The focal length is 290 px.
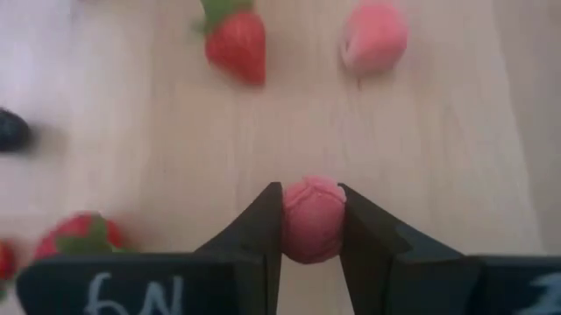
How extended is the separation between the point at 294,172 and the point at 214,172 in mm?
40

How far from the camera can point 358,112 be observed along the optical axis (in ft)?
0.473

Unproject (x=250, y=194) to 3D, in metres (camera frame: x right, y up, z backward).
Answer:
(-0.014, -0.019, -0.140)

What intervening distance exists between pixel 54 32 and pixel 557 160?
0.905 feet

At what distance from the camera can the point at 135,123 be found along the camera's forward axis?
152 mm

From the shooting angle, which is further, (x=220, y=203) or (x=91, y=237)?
(x=220, y=203)

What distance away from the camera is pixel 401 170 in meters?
0.137

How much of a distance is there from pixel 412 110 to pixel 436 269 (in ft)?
0.371

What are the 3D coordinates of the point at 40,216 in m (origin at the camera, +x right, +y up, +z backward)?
(-0.123, -0.032, -0.145)

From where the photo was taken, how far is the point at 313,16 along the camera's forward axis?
0.156 metres

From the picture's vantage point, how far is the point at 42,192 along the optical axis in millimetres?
148

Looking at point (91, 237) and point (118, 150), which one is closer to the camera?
point (91, 237)

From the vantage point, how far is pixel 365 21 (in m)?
0.129

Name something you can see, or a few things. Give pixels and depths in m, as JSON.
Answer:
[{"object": "pale pink berry", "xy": [312, 218], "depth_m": 0.086}]

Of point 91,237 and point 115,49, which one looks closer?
point 91,237

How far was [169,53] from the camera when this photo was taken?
158mm

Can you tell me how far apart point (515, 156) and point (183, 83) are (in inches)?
6.72

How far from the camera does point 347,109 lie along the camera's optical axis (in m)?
0.145
